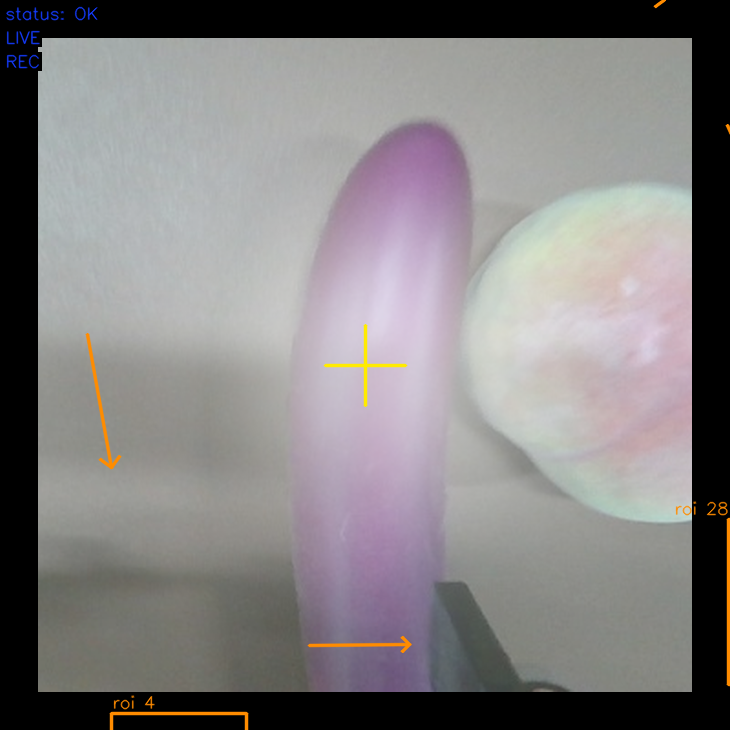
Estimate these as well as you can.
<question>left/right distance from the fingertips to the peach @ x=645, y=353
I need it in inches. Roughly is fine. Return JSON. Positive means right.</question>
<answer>{"right_in": 3}</answer>
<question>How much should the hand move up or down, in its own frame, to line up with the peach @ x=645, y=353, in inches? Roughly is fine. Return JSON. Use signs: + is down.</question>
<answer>{"down_in": -2}</answer>
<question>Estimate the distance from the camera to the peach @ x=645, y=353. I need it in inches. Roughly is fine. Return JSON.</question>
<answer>{"estimate_in": 6}</answer>
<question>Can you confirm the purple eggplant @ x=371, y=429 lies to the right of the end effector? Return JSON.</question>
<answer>{"estimate": true}</answer>
